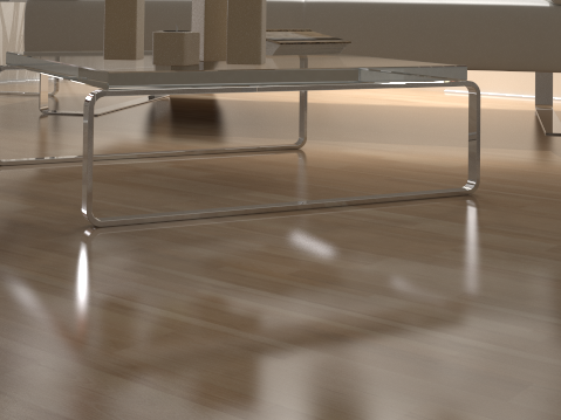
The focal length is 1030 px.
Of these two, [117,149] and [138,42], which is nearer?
[138,42]

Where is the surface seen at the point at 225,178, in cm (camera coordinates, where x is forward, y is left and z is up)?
(217, 11, 7)

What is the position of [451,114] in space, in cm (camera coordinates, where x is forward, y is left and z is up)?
(352, -58, 32)

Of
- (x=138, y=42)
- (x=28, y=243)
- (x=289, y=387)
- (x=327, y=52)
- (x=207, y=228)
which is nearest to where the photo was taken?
(x=289, y=387)

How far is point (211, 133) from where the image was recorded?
9.45 ft

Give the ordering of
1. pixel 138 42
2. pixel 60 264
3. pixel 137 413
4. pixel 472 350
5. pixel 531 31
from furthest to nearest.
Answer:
pixel 531 31, pixel 138 42, pixel 60 264, pixel 472 350, pixel 137 413

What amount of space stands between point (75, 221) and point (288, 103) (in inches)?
83.9

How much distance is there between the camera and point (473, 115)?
202 cm

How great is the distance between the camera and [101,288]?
1.35 metres

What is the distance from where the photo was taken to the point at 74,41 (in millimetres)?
3095

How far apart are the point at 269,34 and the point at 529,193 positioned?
0.65 m

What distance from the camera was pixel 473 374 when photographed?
1079mm

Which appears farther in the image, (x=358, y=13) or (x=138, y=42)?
(x=358, y=13)

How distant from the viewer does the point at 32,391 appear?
39.7 inches

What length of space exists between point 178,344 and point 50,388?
0.17 m

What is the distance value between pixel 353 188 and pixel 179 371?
1058 millimetres

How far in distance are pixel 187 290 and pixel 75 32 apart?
192cm

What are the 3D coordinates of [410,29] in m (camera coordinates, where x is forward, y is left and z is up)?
(2.88, -0.37, 0.50)

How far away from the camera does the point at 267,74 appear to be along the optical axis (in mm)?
1784

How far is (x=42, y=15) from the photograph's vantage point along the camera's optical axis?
310 cm

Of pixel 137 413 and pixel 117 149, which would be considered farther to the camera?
pixel 117 149

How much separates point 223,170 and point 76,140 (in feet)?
1.93

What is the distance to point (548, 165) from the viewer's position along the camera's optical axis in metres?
2.43
